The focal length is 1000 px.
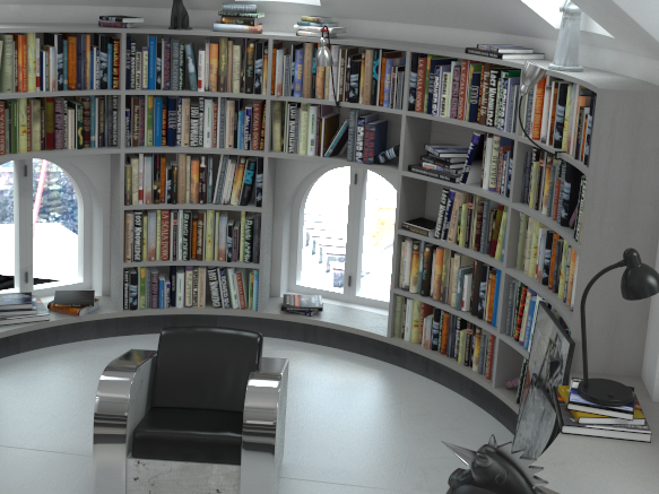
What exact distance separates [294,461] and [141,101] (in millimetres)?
2584

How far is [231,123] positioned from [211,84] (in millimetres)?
299

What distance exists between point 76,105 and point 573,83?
3.10 m

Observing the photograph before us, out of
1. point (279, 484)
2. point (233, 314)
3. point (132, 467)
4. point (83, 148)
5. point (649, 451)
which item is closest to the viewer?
point (649, 451)

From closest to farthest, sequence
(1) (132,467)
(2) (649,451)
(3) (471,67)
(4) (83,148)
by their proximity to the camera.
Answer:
(2) (649,451)
(1) (132,467)
(3) (471,67)
(4) (83,148)

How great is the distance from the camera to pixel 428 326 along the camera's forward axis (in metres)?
6.36

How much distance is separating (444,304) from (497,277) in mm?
516

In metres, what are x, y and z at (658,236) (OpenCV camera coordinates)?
(1.52, -0.05, 4.64)

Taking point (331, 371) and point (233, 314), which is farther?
point (233, 314)

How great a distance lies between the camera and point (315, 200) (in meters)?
29.4

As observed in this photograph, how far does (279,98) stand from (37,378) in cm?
228

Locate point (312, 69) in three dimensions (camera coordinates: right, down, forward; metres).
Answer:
(-0.11, -1.14, 6.39)

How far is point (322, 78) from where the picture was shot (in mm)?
6374

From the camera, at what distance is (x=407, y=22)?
636 centimetres

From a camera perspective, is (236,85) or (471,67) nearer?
(471,67)

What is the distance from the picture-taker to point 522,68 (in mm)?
5376

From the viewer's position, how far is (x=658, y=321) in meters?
4.55

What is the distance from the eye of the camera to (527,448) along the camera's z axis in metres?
5.07

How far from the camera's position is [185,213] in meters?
6.69

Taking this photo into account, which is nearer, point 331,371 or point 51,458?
point 51,458

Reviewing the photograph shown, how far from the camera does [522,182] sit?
556cm

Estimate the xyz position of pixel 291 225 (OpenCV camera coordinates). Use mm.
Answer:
(-275, -156, 7181)

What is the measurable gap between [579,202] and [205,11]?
304 centimetres
